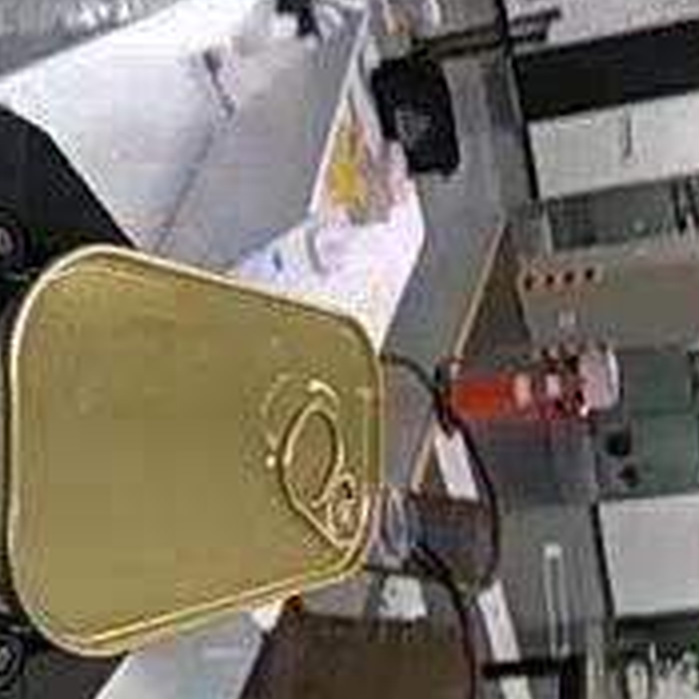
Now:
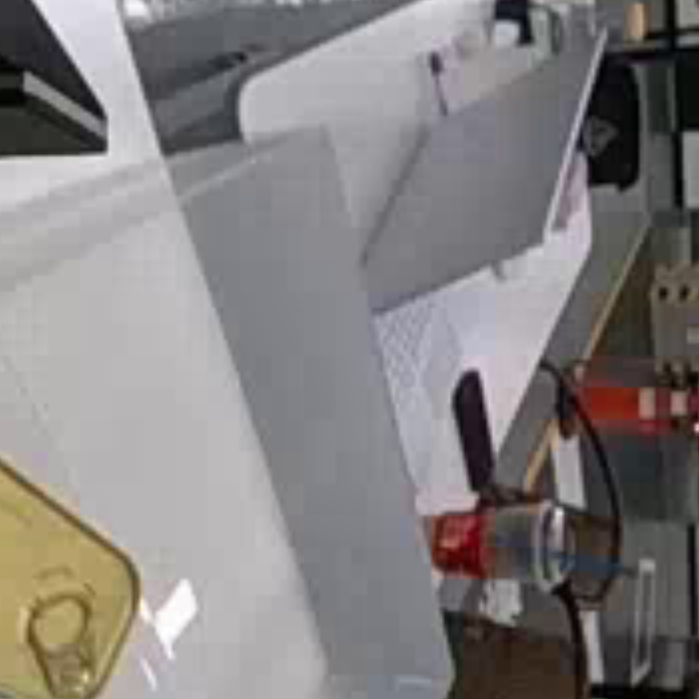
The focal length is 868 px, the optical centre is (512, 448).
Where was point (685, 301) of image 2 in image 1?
[551, 288]
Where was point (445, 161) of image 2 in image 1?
[228, 157]
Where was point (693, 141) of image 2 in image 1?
[539, 133]
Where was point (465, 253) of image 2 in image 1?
[243, 239]
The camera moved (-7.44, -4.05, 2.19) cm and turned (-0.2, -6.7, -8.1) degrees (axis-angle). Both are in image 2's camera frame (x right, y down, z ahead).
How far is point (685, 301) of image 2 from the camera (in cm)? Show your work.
Same point in image 1: (551, 288)
Lens distortion: small
With the camera's turn undone = (551, 288) rotated by (0.2, 6.7, 8.1) degrees = (676, 297)
Parallax in x = 676 − 685 = -9 px, too small to triangulate
Estimated depth ≈ 795.1 cm
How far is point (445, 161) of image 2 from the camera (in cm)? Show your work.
Same point in image 1: (228, 157)
Lens distortion: small
With the camera's turn undone = (228, 157) rotated by (0.2, 6.7, 8.1) degrees = (378, 133)
Parallax in x = 378 − 445 = -67 px
Pixels from centre = 378 − 512 = -134 px
Depth = (focal length × move right − pixels from centre × move ahead) / parallax = (868 × (-7.44) − (-134) × 2.19) / (-67) = (-6457.92 − (-293.46)) / (-67) = -6164.46 / (-67) = 92.0 cm
